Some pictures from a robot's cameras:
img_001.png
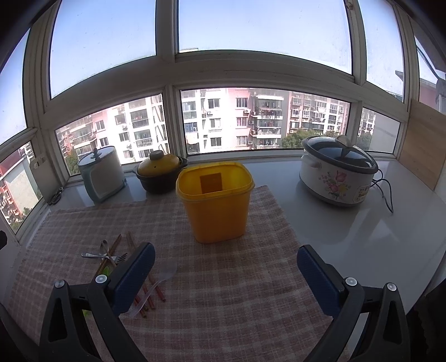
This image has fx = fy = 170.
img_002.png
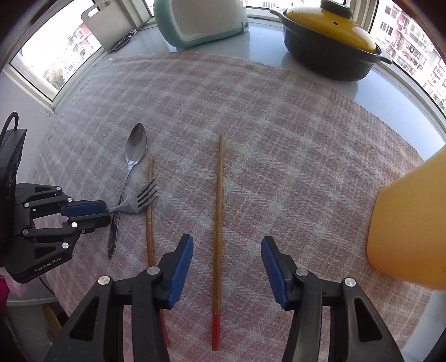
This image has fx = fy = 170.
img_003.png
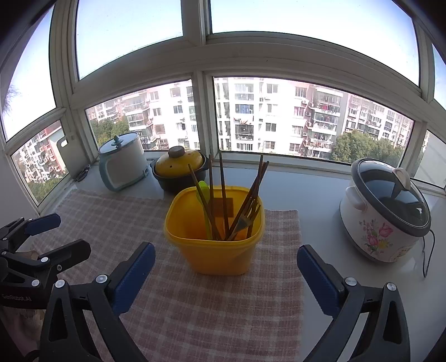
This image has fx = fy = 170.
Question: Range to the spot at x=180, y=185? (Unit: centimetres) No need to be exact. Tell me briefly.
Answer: I'd say 46 cm.

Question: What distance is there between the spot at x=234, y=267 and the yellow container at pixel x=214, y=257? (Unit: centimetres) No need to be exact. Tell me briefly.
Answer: Around 5 cm.

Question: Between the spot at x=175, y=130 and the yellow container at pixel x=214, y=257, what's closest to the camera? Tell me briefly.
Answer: The yellow container at pixel x=214, y=257 is in front.

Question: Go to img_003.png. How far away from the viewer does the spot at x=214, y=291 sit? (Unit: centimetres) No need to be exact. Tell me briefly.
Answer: Close to 28 cm.

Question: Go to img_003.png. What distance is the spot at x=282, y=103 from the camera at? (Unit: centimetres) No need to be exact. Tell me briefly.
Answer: That's 47 cm.

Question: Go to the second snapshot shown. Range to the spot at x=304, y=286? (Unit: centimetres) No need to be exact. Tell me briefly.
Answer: 6 cm or so.

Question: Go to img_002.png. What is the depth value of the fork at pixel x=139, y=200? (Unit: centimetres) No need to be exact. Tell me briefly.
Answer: That's 17 cm.

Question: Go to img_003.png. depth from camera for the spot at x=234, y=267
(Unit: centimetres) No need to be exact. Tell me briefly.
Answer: About 27 cm from the camera.

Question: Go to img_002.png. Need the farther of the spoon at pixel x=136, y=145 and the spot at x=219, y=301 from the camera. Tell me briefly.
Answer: The spoon at pixel x=136, y=145.

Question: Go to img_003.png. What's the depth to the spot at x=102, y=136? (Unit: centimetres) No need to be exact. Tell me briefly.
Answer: Its depth is about 69 cm.

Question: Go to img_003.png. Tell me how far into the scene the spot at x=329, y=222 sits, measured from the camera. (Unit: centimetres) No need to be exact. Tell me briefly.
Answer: Its depth is about 39 cm.

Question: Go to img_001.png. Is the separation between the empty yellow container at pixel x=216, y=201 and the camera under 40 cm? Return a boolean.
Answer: True

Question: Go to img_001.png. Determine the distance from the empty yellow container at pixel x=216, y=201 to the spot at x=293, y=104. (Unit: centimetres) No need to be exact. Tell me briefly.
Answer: Approximately 62 cm.

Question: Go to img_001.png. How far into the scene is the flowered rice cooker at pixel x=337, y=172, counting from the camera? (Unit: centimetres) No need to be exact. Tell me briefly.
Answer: Roughly 38 cm.

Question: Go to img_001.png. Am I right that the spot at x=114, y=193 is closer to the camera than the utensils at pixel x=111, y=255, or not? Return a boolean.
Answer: False

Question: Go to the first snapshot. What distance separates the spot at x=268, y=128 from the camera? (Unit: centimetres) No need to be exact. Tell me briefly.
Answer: It's 69 cm away.

